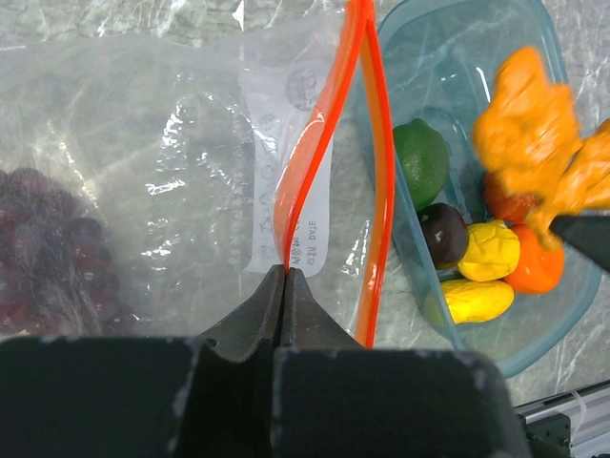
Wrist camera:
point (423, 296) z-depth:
379 mm.
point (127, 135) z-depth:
287 mm.
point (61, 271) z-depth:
271 mm.
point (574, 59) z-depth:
523 mm.
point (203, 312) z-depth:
314 mm.
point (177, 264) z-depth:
305 mm.
